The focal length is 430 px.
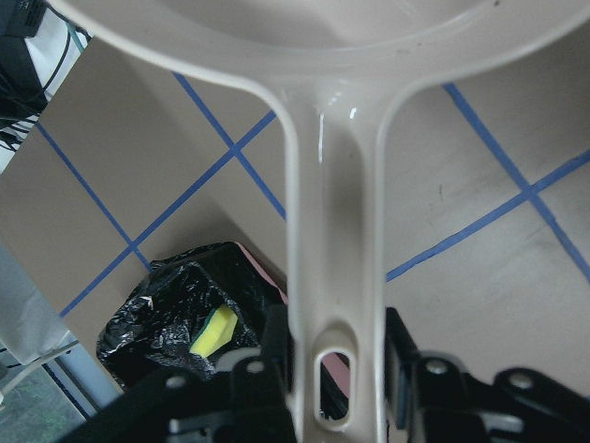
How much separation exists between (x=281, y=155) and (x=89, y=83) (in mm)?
291

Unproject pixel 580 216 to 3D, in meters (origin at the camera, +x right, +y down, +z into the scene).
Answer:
(0.282, -0.005, 0.424)

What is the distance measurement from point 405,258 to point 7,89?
0.64 meters

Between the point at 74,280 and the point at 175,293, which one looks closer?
the point at 175,293

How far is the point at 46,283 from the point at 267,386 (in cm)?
74.2

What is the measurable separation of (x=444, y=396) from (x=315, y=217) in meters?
0.07

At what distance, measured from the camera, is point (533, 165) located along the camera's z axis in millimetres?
425

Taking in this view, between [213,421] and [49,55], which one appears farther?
[49,55]

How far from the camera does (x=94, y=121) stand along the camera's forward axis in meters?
0.60

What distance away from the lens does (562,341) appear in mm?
459

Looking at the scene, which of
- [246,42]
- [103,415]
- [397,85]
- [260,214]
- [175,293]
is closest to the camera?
[103,415]

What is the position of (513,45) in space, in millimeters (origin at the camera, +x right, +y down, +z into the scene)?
(69, -56, 136)

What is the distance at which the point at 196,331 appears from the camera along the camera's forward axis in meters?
0.60

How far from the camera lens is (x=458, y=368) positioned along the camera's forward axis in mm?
104

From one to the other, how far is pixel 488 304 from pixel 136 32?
455 mm

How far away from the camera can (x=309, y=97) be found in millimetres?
137

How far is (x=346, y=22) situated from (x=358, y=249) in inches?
3.51

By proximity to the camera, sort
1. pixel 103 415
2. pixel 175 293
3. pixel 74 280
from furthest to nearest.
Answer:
pixel 74 280, pixel 175 293, pixel 103 415

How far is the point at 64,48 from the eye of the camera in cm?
60.9

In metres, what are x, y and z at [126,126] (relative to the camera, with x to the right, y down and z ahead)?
(-0.225, -0.127, 0.582)

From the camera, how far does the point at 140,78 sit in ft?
1.82

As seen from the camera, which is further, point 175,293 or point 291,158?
point 175,293

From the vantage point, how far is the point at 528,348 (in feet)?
1.55
